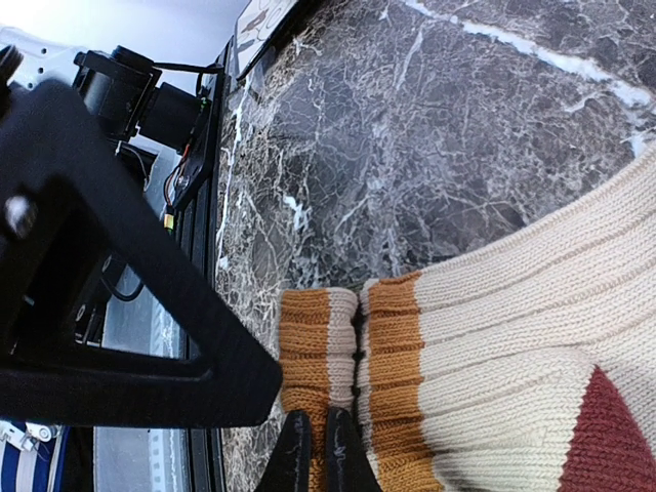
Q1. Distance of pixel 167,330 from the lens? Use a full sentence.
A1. Measured from the camera, pixel 167,330 is 24.7 centimeters away.

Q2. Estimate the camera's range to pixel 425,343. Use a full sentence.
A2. From where the picture was taken, pixel 425,343 is about 8.5 centimeters away.

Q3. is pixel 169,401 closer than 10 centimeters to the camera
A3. Yes.

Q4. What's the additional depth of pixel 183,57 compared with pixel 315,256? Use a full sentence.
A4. Taking pixel 315,256 as the reference, pixel 183,57 is farther away by 34.3 centimeters.

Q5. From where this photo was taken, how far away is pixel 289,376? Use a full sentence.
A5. Pixel 289,376 has a depth from the camera of 9.6 centimeters.

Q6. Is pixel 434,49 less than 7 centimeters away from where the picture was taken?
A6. No.

